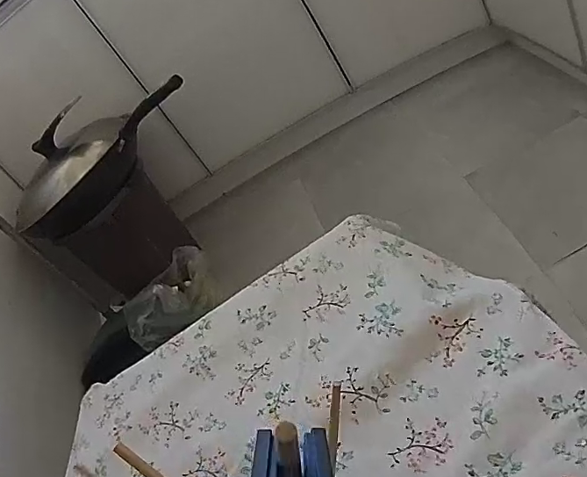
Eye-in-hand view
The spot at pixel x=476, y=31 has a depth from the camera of 49.3 inches.
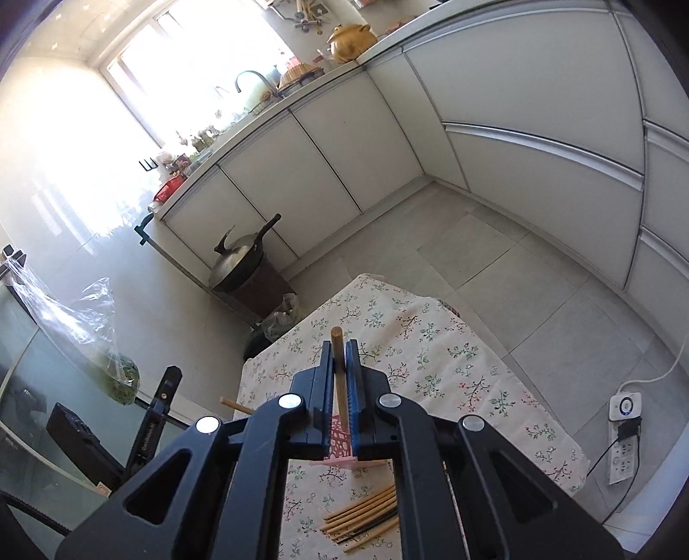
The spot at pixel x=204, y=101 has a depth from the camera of 50.4 inches.
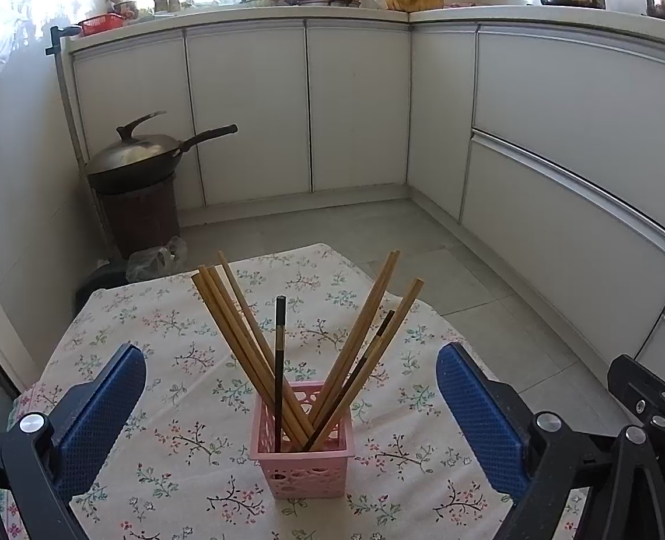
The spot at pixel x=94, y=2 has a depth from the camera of 36.4 inches.
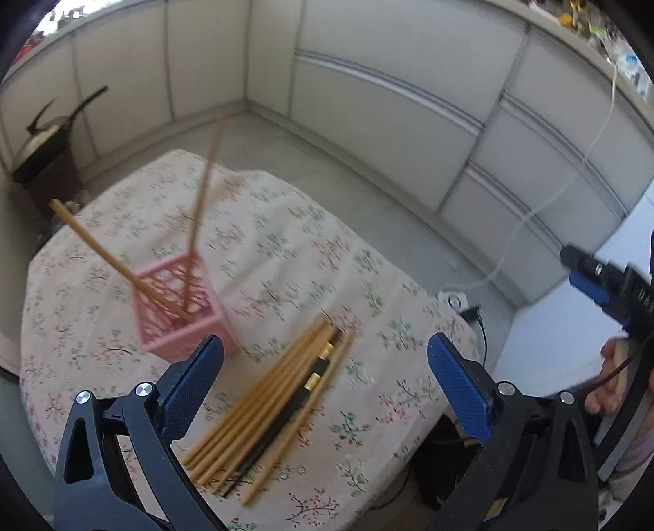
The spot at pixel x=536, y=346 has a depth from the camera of 17.2 inches.
